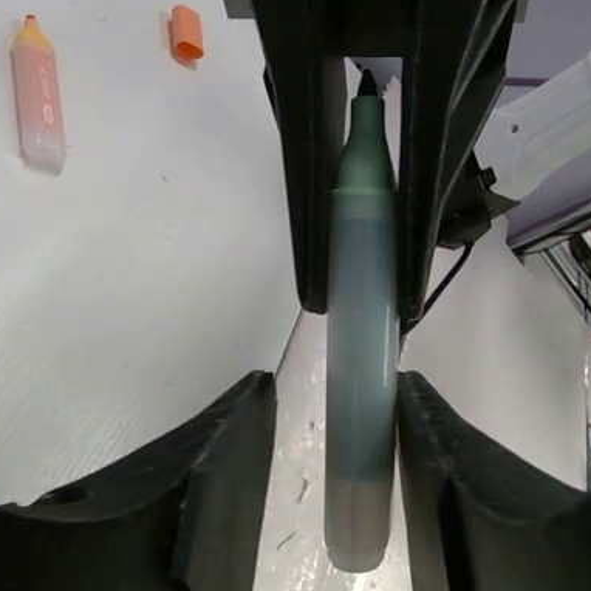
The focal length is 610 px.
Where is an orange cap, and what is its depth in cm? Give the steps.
Location: (184, 27)
Opposite edges: (183, 4), (189, 61)
Span in the image = sqrt((189 - 183)**2 + (61 - 4)**2) = 57 px
Physical span ~ 4.7 cm
Depth = focal length * physical span / span in the image = 610 * 4.7 / 57 = 50.3 cm
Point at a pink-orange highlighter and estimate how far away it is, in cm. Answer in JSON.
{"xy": [33, 54], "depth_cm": 35.6}
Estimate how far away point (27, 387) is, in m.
0.297
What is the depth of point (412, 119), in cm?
11.2
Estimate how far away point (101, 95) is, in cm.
40.0
